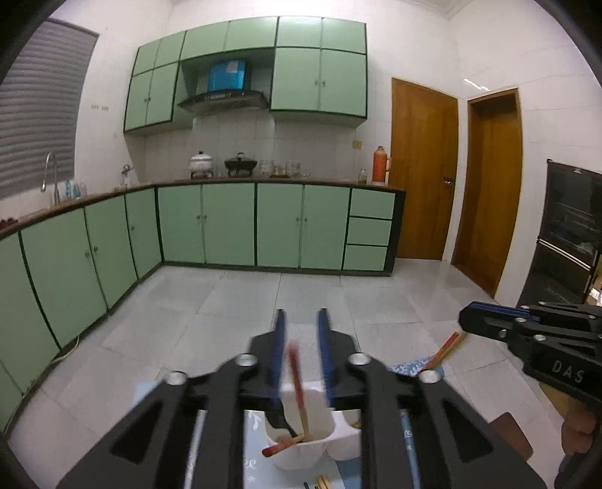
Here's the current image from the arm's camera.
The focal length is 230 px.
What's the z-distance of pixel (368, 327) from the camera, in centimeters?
130.7cm.
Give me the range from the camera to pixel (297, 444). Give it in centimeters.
16.4cm.
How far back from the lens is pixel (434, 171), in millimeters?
2126mm.
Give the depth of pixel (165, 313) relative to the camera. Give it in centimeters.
128.1cm.
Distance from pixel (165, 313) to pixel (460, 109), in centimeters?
348.4cm.
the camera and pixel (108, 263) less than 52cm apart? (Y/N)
N.
